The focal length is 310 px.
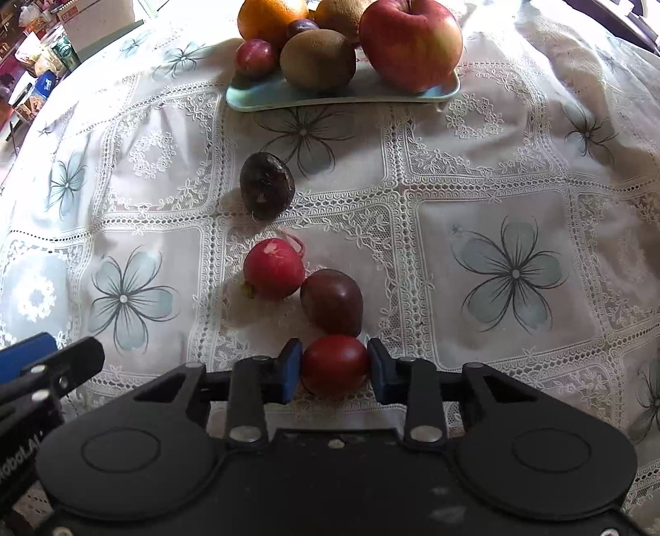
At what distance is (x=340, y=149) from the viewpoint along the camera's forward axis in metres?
0.218

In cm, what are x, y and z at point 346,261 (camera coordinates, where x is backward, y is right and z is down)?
(-19.7, 0.5, -0.6)

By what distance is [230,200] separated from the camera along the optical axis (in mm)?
220

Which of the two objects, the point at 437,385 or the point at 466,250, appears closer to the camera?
the point at 437,385

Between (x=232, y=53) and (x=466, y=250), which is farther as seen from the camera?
(x=232, y=53)

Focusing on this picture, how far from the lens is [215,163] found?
0.229 meters

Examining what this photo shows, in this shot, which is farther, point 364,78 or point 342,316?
point 364,78

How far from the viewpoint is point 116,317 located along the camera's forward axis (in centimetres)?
17.8

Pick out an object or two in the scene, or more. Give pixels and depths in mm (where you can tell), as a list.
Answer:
- dark plum (332, 301): 165 mm
- apple (410, 41): 157 mm
- dark wrinkled fruit (267, 185): 195 mm
- pale green tray (263, 100): 218 mm
- lace tablecloth (515, 173)
- red plum (334, 363): 127 mm

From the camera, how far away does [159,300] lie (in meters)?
0.194

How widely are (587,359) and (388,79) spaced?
24.4cm

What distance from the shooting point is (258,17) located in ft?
0.657

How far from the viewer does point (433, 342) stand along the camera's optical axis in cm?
17.2

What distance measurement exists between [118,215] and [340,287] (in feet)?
0.642

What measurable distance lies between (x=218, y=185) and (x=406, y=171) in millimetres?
144

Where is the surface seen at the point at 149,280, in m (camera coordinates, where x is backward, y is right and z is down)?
(-0.197, -0.139, 0.007)

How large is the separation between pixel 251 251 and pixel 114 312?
4.66 inches

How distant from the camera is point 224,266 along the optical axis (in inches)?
8.10
